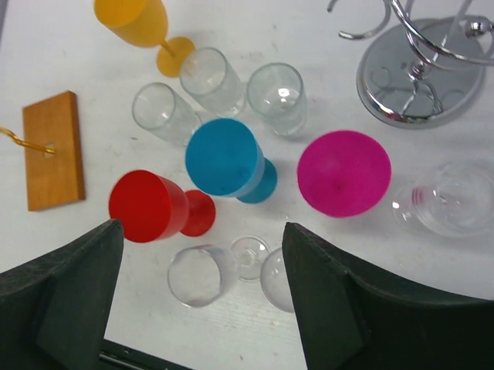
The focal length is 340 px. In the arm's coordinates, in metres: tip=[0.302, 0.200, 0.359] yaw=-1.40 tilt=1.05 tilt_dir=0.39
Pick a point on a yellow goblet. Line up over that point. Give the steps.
Yellow goblet: pixel (134, 18)
Where the gripper would land: (294, 229)
Gap right in the image: about -0.167 m
Gap up in the image: about 0.261 m
Image right, in the arm's axes = (cos(yaw), sin(yaw)) = (cos(-1.40), sin(-1.40)) = (0.170, -0.985)
Image up, in the arm's axes = (-sin(yaw), cos(yaw)) = (0.985, 0.170)
Move = gap right * image right + gap up * image up = -0.167 * (0.170, -0.985) + 0.261 * (0.985, 0.170) = (0.229, 0.209) m
Target = tip + move = (0.302, 0.200) + (0.229, 0.209) = (0.531, 0.409) m
Distance to move = sqrt(0.229^2 + 0.209^2) = 0.310 m
Lined up before the move (within 0.02 m)? 0.310 >= 0.02, so no
